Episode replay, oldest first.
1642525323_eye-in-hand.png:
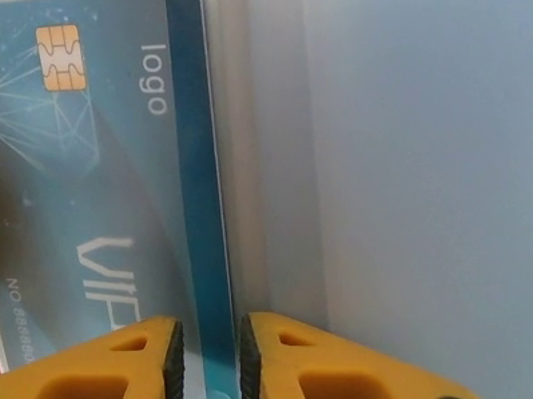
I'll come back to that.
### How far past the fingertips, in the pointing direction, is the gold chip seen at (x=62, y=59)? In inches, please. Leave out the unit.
0.7

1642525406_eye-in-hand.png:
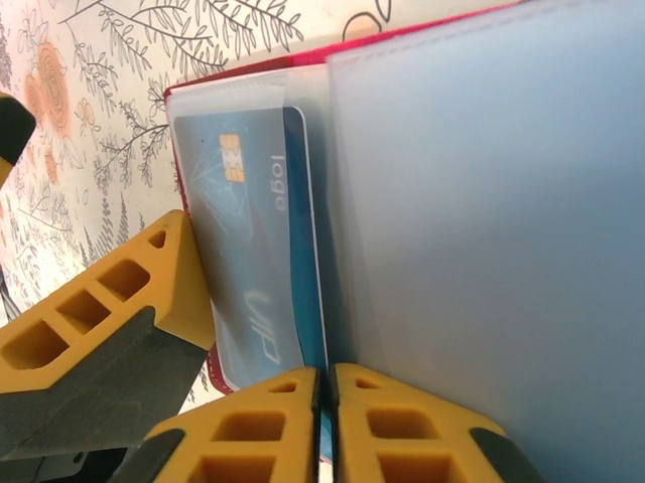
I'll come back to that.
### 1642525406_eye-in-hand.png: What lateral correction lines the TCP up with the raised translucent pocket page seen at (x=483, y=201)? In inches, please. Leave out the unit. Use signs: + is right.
1.0

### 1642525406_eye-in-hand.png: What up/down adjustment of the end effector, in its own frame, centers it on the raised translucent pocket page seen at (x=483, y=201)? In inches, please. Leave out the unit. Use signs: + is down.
-2.0

